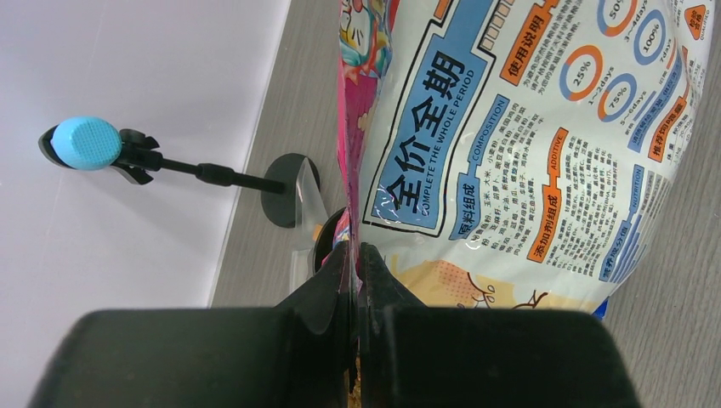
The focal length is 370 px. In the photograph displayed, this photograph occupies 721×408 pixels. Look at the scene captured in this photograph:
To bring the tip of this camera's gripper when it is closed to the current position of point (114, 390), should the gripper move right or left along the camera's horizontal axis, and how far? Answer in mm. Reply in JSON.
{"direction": "left", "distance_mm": 17}

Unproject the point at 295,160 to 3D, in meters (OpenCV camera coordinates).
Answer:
(-0.094, -0.065, 0.534)

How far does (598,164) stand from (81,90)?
55.5 centimetres

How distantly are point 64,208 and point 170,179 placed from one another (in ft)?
0.450

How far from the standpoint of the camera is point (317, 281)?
98mm

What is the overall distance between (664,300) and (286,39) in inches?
23.59

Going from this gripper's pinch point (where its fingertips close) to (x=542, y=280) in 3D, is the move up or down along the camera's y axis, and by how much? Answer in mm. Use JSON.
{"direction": "down", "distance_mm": 20}

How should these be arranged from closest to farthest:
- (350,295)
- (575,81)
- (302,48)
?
1. (350,295)
2. (575,81)
3. (302,48)

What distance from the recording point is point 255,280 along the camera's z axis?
573 mm

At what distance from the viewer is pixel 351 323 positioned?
3.69 inches

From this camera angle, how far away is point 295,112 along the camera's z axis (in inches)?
22.43

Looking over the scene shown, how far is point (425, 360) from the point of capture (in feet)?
0.102

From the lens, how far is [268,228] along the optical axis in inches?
22.47

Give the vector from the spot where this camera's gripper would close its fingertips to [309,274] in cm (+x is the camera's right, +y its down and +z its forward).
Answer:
(-6.6, 7.7, 35.6)

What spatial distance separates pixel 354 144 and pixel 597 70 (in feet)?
0.431

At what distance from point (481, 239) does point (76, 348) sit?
0.154 m

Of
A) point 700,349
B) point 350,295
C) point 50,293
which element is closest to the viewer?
point 350,295

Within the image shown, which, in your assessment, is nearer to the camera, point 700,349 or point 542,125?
point 542,125

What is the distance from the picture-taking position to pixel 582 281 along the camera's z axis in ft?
0.641

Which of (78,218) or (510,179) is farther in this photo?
(78,218)

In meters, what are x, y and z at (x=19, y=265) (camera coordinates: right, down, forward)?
(-0.419, 0.075, 0.447)

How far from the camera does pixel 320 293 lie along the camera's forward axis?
9.0cm

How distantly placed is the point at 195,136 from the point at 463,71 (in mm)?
526

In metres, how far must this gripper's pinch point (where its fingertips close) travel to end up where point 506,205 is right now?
0.074

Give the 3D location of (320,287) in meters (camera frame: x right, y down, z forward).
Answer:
(-0.010, 0.021, 0.094)

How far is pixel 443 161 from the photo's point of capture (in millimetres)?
156

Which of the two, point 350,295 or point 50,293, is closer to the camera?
point 350,295
